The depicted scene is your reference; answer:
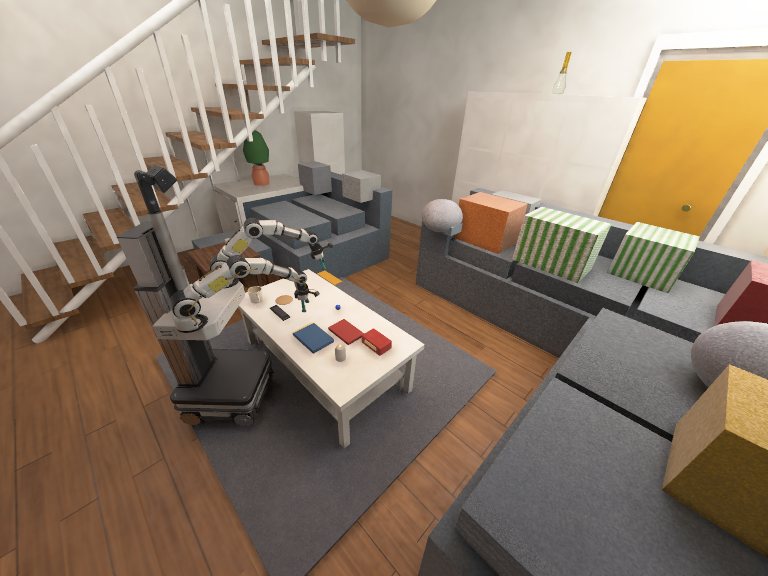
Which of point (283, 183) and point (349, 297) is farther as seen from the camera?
point (283, 183)

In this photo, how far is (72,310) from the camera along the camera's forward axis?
2.439 metres

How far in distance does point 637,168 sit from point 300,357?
315.4cm

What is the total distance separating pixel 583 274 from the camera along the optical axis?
2.241 m

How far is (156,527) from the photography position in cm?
142.2

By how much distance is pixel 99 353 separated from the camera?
2309 millimetres

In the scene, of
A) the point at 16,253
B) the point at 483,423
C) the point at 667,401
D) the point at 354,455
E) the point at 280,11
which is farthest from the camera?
the point at 280,11

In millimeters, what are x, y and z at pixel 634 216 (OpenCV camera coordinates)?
(2267, -647, 2816)

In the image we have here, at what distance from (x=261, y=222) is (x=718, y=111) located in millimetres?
3269

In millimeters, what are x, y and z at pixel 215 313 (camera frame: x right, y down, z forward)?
(-807, 122, 1490)

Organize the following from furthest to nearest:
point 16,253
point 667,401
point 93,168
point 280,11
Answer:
point 280,11
point 93,168
point 16,253
point 667,401

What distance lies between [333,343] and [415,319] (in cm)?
110.1

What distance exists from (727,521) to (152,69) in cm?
469.7

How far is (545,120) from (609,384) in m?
2.428

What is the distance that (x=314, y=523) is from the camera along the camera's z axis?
143.7 centimetres

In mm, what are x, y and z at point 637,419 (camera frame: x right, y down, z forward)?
(1072, 556, 1316)

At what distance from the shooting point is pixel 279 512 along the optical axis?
4.821 feet

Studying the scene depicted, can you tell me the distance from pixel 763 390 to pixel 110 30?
4.660 m

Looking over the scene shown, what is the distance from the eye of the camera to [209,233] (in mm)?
3880

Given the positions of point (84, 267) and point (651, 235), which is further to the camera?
point (84, 267)

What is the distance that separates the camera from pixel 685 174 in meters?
2.491

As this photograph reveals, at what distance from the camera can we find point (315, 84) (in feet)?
13.341

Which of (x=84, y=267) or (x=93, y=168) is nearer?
(x=84, y=267)
